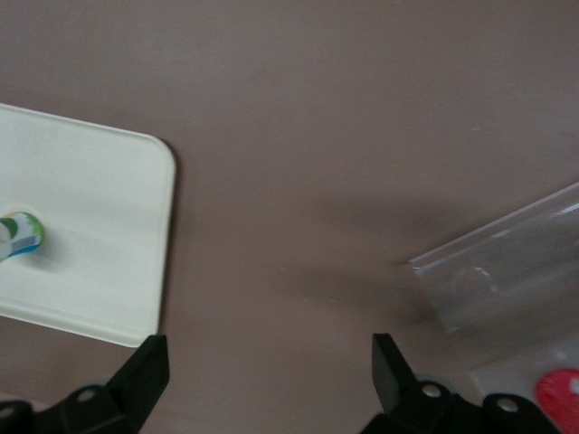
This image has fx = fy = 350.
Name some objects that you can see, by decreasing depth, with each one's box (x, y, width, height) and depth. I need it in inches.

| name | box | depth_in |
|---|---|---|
| white tray | [0, 104, 175, 242] | 15.9 |
| small white green bottle | [0, 212, 44, 50] | 15.6 |
| clear plastic container | [411, 184, 168, 215] | 15.2 |

